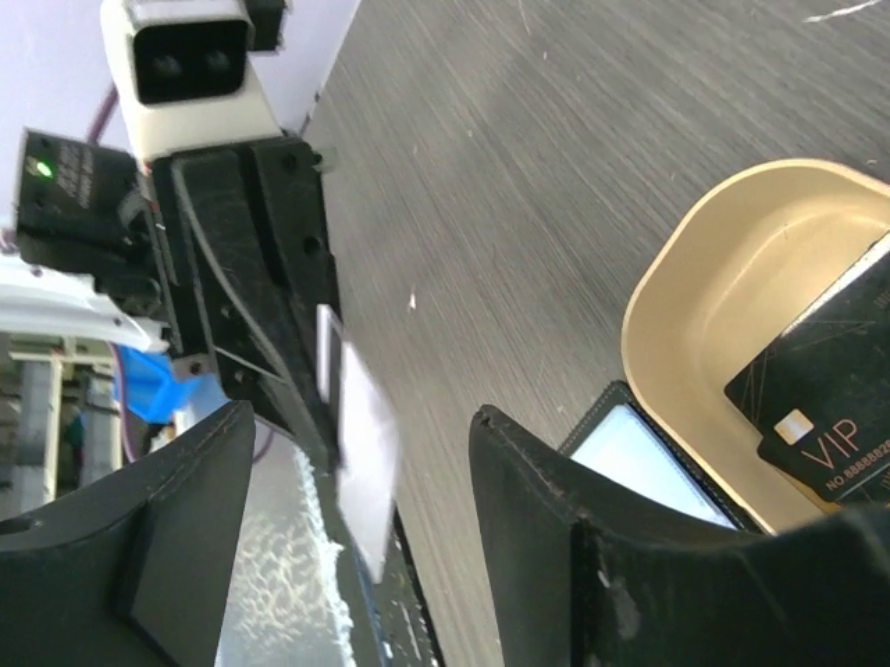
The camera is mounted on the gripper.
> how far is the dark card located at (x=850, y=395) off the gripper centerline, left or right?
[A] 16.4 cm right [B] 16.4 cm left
A
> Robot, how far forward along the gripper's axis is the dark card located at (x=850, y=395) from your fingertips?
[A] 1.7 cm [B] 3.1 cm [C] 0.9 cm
B
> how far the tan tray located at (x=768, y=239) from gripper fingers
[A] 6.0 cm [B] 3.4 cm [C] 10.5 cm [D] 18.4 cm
D
